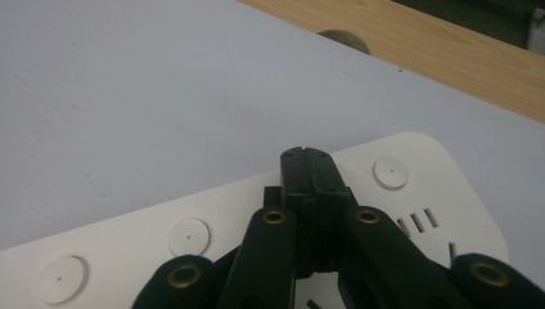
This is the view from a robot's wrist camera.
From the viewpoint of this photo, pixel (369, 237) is 0.06 metres away.
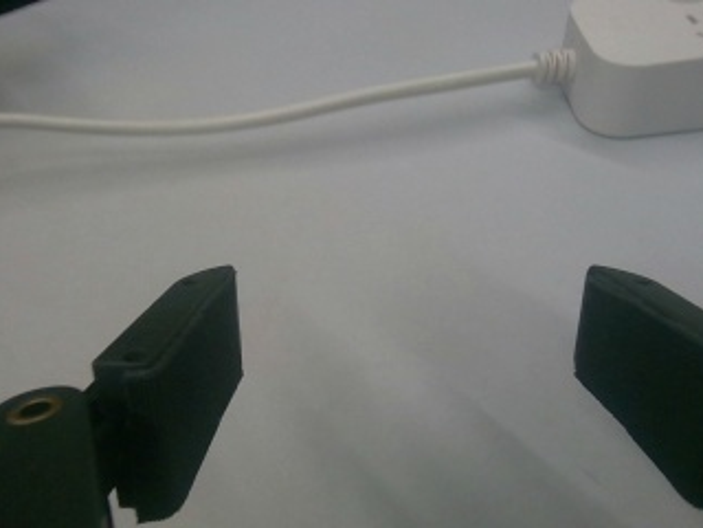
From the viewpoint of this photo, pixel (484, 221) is 0.17 metres away.
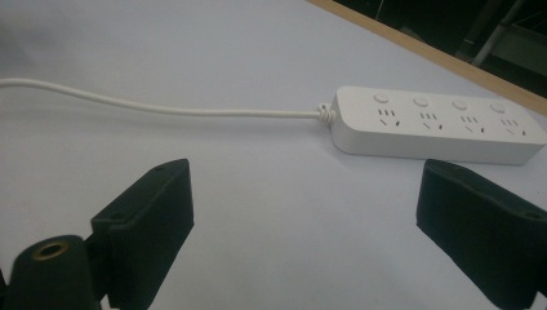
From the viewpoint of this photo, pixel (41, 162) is 0.22 metres away.
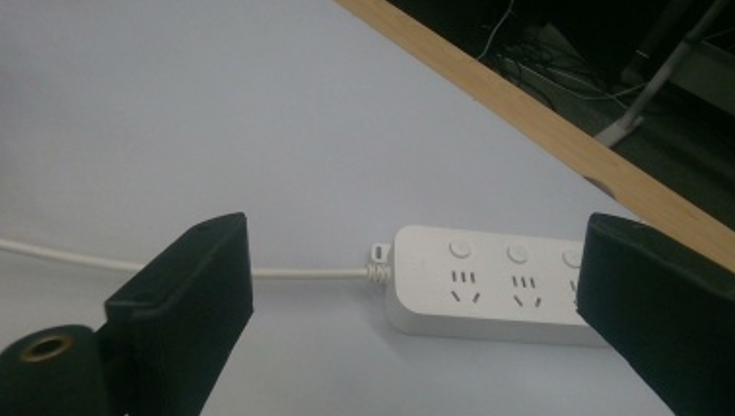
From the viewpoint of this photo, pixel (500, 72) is 1.65 metres away.
